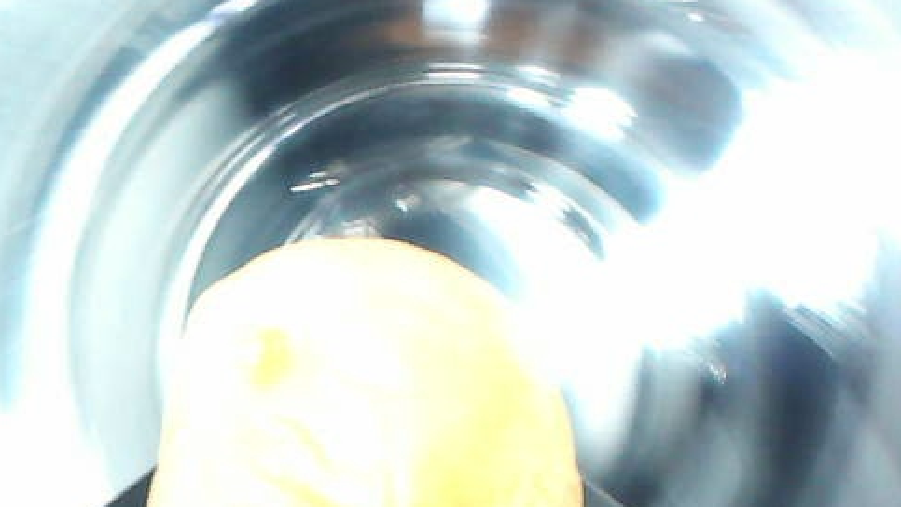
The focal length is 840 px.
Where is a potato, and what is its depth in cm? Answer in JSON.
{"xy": [370, 483], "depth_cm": 8.2}
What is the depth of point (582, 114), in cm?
28.8
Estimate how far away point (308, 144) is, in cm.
31.3
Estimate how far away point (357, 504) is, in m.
0.08
